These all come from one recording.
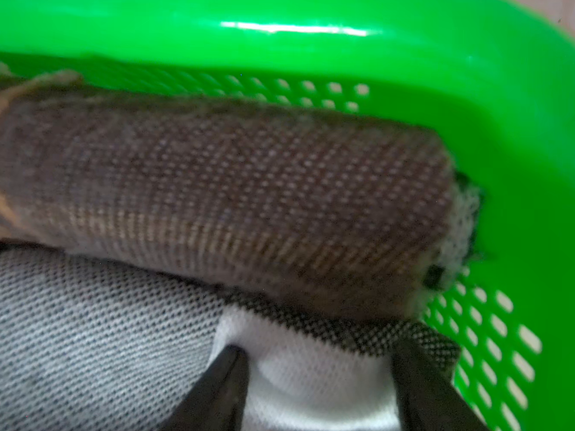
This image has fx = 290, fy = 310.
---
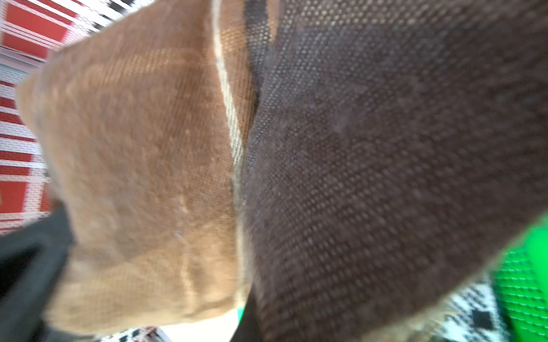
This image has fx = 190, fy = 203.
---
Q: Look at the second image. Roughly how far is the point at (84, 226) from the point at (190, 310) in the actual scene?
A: 6.7 centimetres.
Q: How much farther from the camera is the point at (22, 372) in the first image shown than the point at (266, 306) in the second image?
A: 4.4 centimetres.
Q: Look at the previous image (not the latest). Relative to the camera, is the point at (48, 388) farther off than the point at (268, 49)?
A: Yes.
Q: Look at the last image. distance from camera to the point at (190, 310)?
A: 10.9 centimetres.
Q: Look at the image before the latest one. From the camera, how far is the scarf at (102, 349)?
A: 10.1 centimetres.
